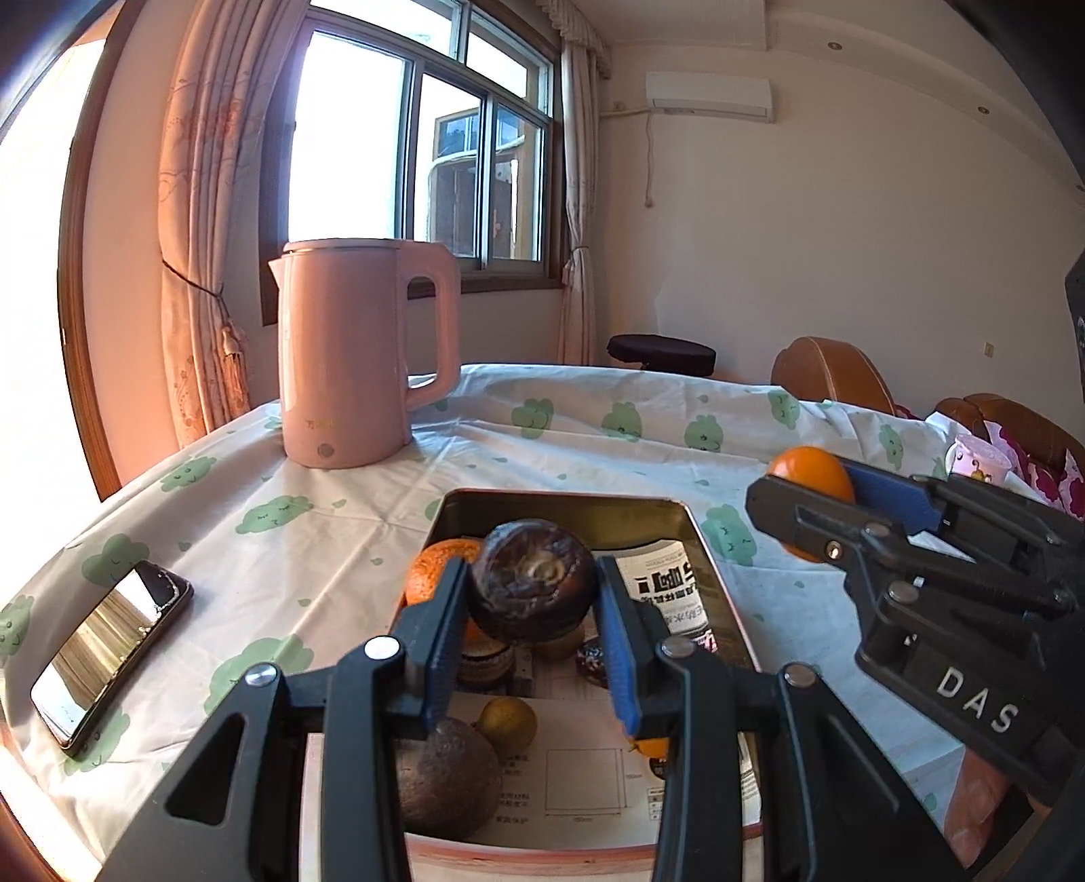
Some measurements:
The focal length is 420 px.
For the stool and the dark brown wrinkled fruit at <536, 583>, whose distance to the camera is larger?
the stool
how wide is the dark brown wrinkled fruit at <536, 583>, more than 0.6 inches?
yes
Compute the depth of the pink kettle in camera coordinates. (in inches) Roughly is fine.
14 inches
